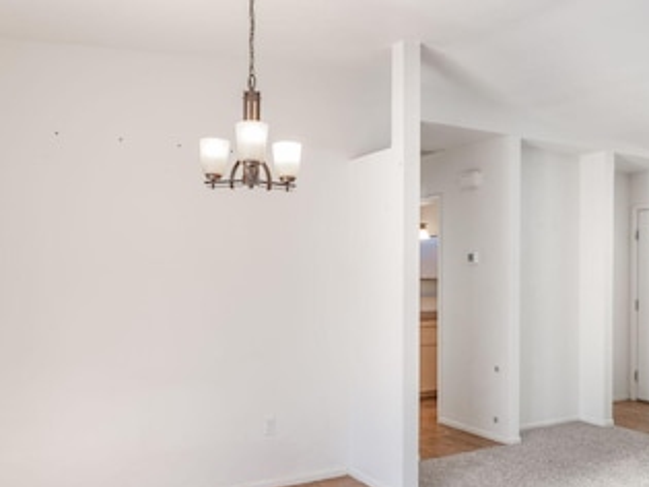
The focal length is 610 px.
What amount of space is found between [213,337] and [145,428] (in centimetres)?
69

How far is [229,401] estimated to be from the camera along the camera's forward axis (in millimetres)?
3935

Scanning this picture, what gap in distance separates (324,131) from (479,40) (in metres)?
1.15

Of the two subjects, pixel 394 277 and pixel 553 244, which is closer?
pixel 394 277

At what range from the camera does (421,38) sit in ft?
12.6

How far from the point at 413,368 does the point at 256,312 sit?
108 centimetres

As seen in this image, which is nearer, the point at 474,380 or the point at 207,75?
the point at 207,75

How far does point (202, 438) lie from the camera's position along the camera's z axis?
12.6 feet

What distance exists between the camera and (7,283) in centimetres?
339

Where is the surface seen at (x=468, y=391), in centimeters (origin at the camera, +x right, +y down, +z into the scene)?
(130, 134, 549)

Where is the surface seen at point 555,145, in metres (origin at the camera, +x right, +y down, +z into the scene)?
(2.07, -0.87, 5.59)

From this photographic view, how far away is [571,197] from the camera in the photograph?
5.95 metres

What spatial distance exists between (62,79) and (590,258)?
482 cm

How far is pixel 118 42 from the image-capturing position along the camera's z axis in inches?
143

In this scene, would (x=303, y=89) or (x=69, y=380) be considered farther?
(x=303, y=89)

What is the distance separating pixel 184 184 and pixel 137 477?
1825mm

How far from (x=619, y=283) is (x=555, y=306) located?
1450 millimetres

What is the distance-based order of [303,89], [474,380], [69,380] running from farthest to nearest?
[474,380]
[303,89]
[69,380]

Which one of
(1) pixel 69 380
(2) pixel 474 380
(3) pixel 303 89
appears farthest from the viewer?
(2) pixel 474 380

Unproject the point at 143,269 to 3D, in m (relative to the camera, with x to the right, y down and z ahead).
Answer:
(-1.11, 0.16, 3.72)

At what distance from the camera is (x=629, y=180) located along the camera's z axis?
6874 mm

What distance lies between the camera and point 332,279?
4283 millimetres

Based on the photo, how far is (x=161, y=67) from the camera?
384 cm
